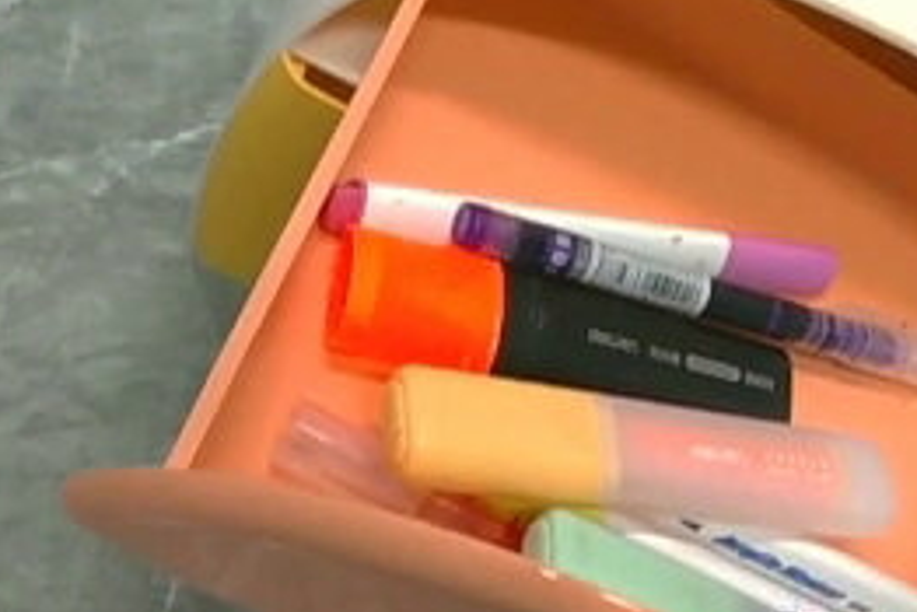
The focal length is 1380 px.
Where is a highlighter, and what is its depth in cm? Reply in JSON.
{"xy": [488, 435], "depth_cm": 25.3}
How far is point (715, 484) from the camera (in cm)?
27.3
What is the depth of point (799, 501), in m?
0.281
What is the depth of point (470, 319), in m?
0.271
